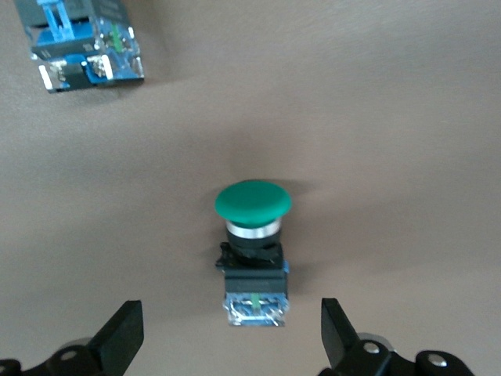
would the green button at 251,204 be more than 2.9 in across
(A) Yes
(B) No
B

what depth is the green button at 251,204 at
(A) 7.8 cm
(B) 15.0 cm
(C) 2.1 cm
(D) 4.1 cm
B

